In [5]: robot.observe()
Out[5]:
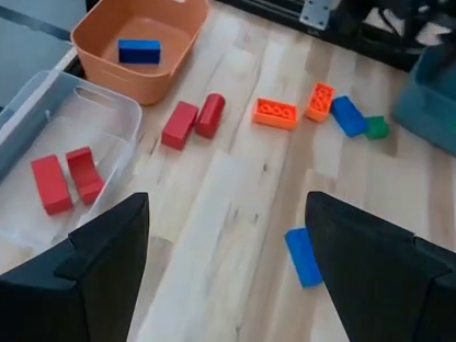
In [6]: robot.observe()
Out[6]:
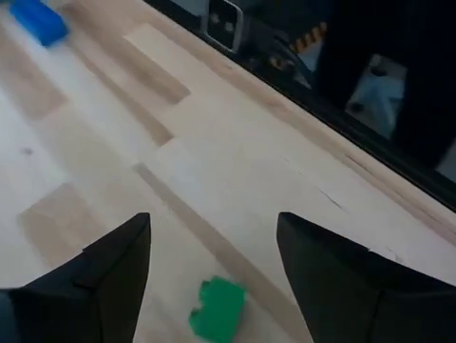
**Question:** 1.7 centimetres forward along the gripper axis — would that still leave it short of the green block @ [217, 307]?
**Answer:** Yes.

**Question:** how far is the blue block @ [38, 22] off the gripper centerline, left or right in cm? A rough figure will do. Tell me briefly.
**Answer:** It's 17 centimetres to the left.

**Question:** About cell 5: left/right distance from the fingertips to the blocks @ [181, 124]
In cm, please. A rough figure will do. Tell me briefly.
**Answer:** About 3 centimetres to the left.

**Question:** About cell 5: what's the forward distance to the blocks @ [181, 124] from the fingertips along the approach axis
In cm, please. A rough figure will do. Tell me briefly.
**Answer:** Approximately 37 centimetres.

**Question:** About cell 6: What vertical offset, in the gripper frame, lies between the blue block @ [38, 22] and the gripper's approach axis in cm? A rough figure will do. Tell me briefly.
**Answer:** That's 10 centimetres up, gripper frame.

